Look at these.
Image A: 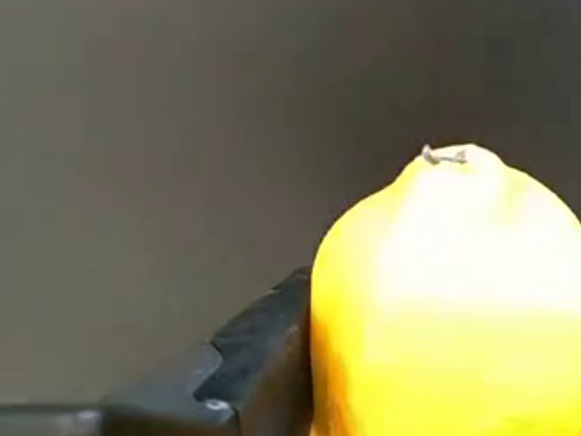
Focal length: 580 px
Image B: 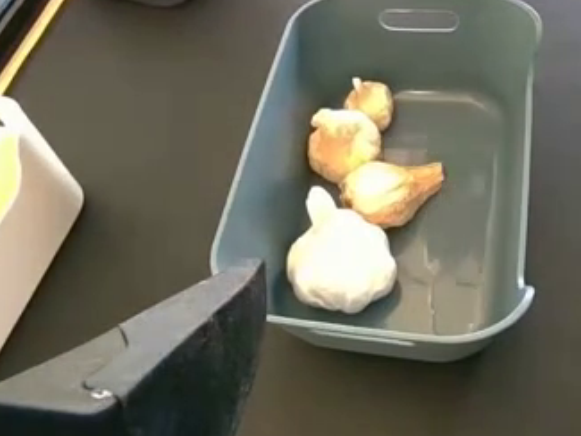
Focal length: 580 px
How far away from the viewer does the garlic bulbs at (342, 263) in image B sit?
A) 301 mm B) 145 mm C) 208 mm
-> A) 301 mm
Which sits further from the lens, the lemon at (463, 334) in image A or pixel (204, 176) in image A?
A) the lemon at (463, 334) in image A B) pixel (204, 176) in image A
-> B) pixel (204, 176) in image A
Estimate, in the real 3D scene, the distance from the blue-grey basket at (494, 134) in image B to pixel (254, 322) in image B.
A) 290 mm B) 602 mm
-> A) 290 mm
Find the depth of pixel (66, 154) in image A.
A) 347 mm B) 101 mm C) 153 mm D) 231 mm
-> C) 153 mm
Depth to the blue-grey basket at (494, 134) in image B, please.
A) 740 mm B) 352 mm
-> B) 352 mm
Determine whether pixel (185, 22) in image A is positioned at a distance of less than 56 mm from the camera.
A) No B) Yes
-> A) No
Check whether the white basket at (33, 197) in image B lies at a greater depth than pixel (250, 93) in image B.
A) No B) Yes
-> A) No
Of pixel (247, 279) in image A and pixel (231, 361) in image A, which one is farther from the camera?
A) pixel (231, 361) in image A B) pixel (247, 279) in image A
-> B) pixel (247, 279) in image A
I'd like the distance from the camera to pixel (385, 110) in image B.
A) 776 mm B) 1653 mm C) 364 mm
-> C) 364 mm
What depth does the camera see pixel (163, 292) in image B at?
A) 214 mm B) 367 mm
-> B) 367 mm
